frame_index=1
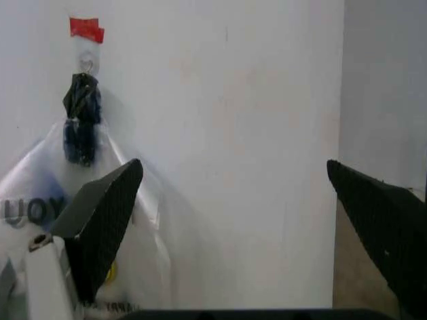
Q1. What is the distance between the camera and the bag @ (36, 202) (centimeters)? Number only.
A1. 35.9

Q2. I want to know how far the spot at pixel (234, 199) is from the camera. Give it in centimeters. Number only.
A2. 45.0

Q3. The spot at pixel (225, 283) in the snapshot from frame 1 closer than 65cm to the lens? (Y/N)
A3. Y

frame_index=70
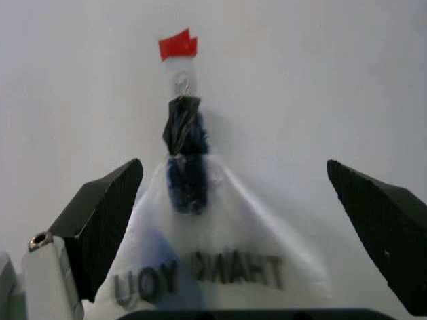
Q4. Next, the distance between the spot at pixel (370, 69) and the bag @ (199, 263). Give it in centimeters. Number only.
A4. 29.5

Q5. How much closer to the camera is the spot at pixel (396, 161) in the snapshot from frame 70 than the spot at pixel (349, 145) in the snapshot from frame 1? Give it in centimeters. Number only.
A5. 23.9

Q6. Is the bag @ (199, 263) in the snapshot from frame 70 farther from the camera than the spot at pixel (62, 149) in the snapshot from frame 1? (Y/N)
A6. N

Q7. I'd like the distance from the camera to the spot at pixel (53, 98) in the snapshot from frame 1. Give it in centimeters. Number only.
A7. 40.3

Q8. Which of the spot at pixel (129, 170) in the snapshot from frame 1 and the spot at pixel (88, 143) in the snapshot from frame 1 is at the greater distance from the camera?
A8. spot at pixel (88, 143) in the snapshot from frame 1

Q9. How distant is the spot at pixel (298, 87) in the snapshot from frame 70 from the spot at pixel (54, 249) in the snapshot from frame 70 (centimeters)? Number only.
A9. 29.9

